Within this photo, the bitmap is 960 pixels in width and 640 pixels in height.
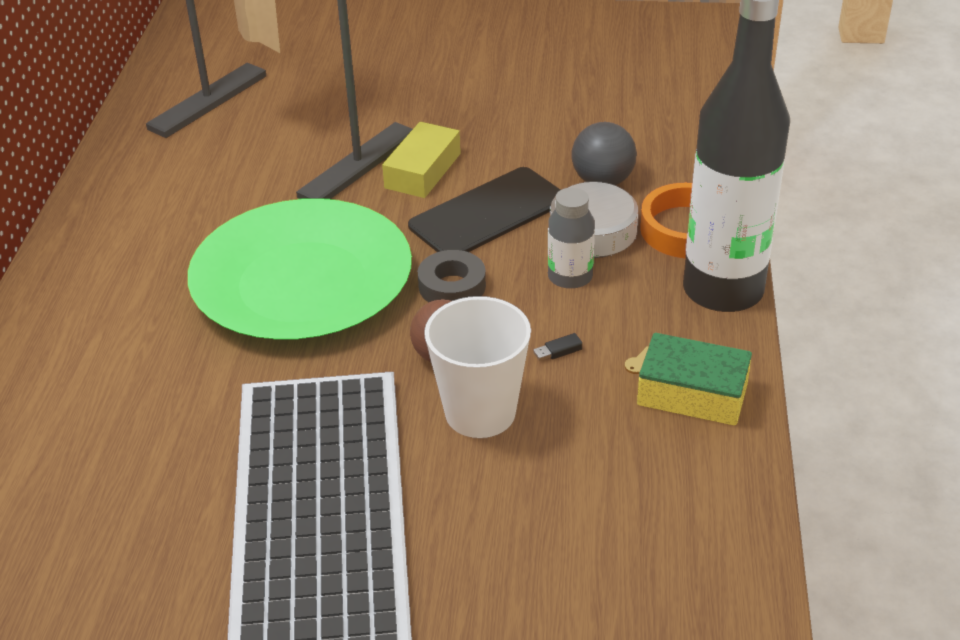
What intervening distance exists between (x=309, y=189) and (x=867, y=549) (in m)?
1.062

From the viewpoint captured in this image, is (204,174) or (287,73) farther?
(287,73)

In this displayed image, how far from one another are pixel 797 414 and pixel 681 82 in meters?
0.822

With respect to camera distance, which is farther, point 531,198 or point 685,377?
point 531,198

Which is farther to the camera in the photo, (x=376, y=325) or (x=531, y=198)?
(x=531, y=198)

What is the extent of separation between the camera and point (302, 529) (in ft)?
3.319

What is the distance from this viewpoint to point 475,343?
1.118 m

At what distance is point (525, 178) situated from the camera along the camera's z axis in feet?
4.496

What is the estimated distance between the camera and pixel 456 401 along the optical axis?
107.4 cm

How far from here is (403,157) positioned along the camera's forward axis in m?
1.367

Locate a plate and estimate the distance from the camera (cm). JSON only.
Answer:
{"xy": [299, 268], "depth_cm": 127.3}

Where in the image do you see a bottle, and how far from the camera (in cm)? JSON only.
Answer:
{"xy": [738, 172], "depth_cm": 111.6}

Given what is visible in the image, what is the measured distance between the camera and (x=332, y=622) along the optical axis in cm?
94.6

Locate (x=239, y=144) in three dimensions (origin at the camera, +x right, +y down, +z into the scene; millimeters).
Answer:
(-263, -192, 1446)

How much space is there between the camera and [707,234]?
1171 millimetres

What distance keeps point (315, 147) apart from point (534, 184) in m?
0.251

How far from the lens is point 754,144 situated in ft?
3.596

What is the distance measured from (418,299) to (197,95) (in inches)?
17.29

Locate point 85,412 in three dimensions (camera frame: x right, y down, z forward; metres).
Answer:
(-0.339, 0.079, 1.137)
